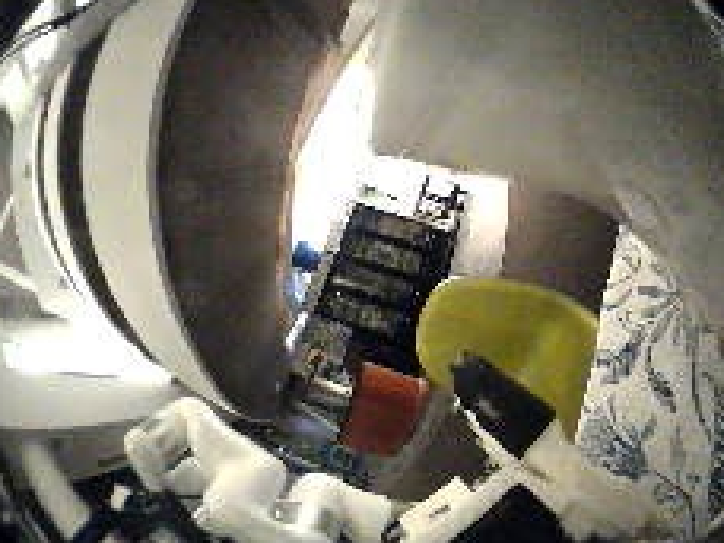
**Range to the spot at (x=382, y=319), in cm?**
368.2 centimetres.

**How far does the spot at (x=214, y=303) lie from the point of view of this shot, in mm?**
2079 millimetres.

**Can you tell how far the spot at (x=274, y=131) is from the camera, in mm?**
1976 millimetres.

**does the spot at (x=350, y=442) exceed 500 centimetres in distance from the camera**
No.

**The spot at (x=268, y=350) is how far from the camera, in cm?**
344.9 centimetres.

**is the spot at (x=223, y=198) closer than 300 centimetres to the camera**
Yes.

